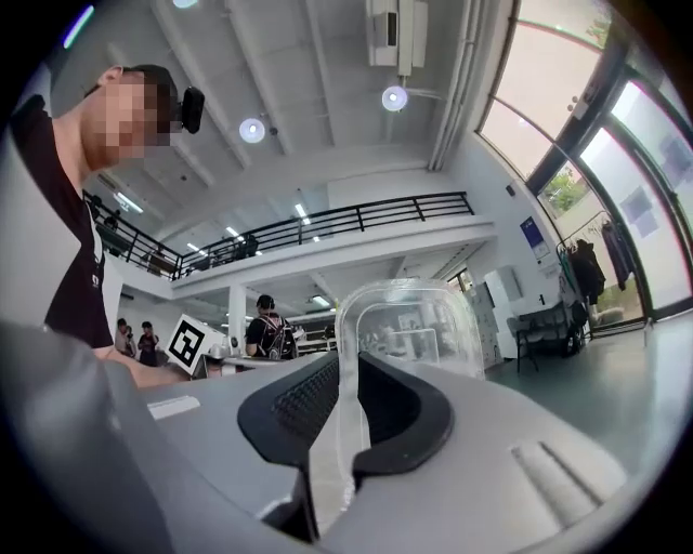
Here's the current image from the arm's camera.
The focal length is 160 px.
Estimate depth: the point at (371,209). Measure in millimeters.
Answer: roughly 3389 millimeters
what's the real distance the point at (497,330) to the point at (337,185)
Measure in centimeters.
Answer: roughly 495.6 centimeters
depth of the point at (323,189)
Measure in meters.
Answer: roughly 5.159 meters
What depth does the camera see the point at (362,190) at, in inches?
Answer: roughly 148.2 inches
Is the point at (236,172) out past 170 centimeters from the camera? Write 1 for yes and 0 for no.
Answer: 1
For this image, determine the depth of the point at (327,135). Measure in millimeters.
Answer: roughly 3779 millimeters
